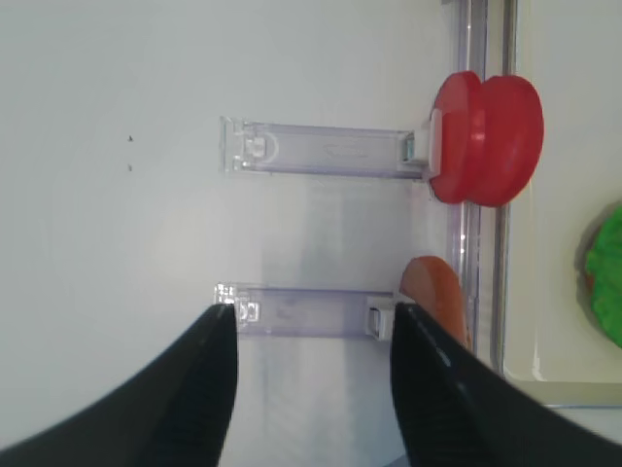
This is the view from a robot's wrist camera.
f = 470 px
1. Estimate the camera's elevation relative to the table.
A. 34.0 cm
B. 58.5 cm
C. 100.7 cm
A
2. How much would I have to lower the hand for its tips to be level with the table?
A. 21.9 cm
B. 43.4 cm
A
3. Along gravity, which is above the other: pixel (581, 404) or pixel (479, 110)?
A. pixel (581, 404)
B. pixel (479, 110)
B
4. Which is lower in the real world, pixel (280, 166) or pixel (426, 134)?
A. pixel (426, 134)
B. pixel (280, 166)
B
